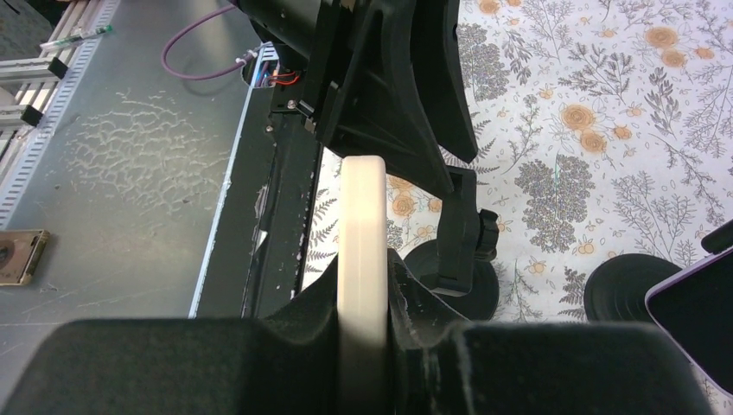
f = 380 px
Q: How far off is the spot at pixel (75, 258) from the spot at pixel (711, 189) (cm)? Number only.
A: 80
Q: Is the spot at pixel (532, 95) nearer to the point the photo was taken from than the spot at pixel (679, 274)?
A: no
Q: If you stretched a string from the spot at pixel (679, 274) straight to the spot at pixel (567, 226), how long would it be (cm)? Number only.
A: 20
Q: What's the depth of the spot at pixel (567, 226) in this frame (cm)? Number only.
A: 43
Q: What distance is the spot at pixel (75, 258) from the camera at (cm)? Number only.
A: 51
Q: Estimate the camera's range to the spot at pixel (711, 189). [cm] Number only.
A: 42
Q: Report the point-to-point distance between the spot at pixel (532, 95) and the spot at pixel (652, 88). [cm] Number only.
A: 15
